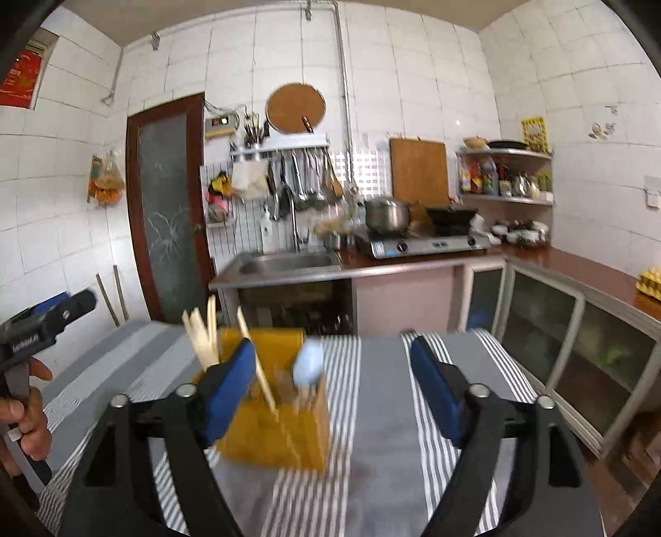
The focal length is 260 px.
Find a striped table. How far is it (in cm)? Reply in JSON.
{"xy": [379, 413], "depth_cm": 33.1}
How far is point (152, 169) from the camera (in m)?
1.29
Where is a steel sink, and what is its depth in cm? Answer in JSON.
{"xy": [289, 262], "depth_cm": 125.4}
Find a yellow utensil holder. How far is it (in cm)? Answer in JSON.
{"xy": [277, 429], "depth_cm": 21.4}
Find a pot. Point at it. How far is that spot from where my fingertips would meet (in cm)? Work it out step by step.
Where the fingertips would meet: pixel (333, 341), depth: about 12.9 cm
Pot: pixel (386, 215), depth: about 119.0 cm
Ahead = object depth - fingertip depth = 119.0 - 12.9 = 106.1 cm
Right of the fingertips: about 26.4 cm
Down from the fingertips: about -30.8 cm
Straight-line distance = sqrt(ahead^2 + right^2 + down^2) = sqrt(106.1^2 + 26.4^2 + (-30.8)^2) = 113.6 cm
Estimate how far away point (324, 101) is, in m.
1.31
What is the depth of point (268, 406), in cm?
21.3
